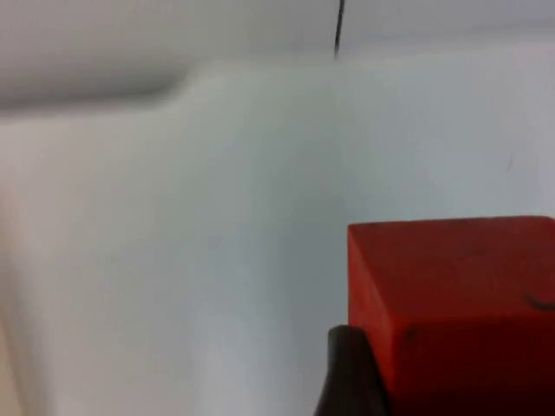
[request] Who's closer to the camera, the red block @ 452,294 or point 46,296? Use a full sentence.
[reply] Between the red block @ 452,294 and point 46,296, the one that comes first in depth is the red block @ 452,294.
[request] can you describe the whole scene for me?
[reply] a red, blocky object fills the lower right corner, with something dark beside it at the bottom edge. behind it is a blurry, pale grey-white surface with a soft grey shadow at the upper left and a thin dark line near the top.
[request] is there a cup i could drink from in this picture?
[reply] no, i don't see a cup anywhere in the picture.
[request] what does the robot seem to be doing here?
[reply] can't tell from this view
[request] Distance, the red block @ 452,294 to point 270,166? Report lengths in m. Use a full sentence.
[reply] Measured point to point, the red block @ 452,294 and point 270,166 are 0.359 m apart.
[request] If you stretched a string from point 237,367 straight to point 160,243, how long would it be? Report lengths in m. Use a full sentence.
[reply] The Euclidean distance from point 237,367 to point 160,243 measures 0.116 m.
